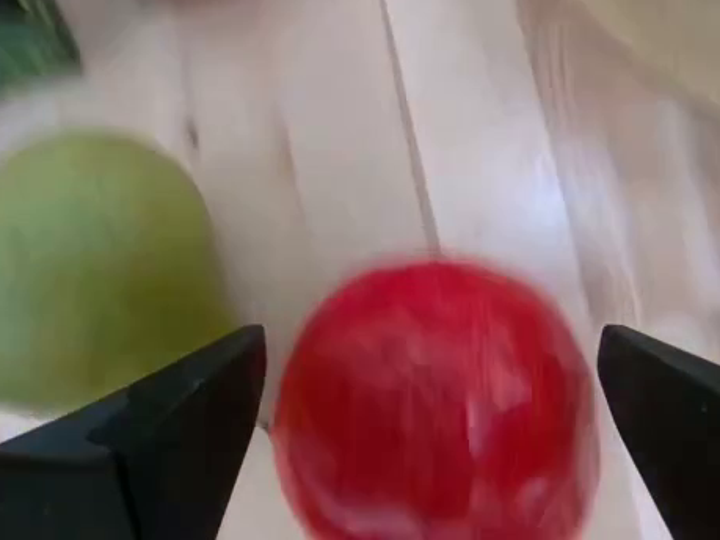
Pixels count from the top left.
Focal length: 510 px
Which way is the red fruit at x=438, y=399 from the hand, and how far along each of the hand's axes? Right 0.0 cm, then down 0.9 cm, then back 0.5 cm.
